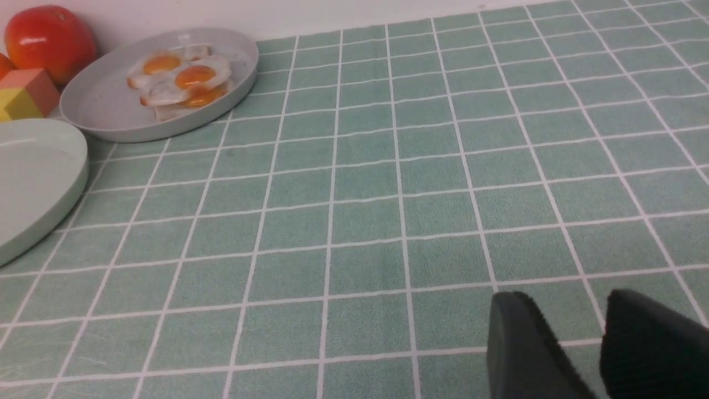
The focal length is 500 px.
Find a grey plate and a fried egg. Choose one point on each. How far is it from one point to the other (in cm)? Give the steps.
Grey plate: pixel (102, 108), depth ≈ 47.6 cm
Fried egg: pixel (163, 61), depth ≈ 51.3 cm
Difference across the image ≈ 7.0 cm
Depth difference = 51.3 - 47.6 = 3.7 cm
Straight-line distance = √(difference across the image² + depth difference²) = √(7.0² + 3.7²) = 7.9 cm
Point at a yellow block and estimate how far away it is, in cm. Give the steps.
Location: (18, 108)
Opposite edges: (20, 88), (21, 118)
Size in the image = √((21 - 20)² + (118 - 88)²) = 30 px
Physical size ≈ 2.8 cm
Distance from the camera = focal length · physical size / size in the image = 500 · 2.8 / 30 = 46.7 cm
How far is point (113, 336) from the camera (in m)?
0.29
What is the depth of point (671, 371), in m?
0.08
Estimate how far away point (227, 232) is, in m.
0.34
